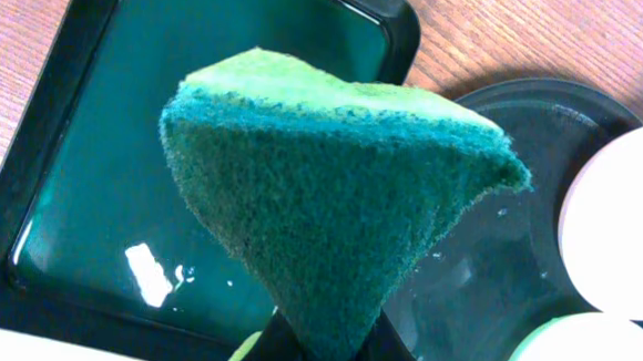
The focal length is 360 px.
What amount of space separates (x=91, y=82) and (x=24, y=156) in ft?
0.188

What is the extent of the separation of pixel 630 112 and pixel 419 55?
20.1 cm

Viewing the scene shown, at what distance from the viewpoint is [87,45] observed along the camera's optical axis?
211mm

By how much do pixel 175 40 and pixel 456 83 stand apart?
20.9 cm

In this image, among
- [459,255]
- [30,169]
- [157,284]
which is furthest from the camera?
[459,255]

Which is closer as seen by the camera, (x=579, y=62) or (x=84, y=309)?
(x=84, y=309)

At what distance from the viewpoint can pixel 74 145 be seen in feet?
0.742

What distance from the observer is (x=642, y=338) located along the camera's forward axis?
1.139 ft

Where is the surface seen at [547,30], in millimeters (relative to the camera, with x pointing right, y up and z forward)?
(193, 128, 298)

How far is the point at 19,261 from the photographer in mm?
227

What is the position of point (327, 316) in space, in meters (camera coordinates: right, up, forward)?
(0.001, -0.025, 0.065)

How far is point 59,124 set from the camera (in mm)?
217

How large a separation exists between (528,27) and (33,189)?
0.379 meters

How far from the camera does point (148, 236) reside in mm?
244

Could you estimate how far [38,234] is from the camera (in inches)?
8.98

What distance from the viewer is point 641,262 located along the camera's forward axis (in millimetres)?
342

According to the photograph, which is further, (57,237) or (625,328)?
(625,328)
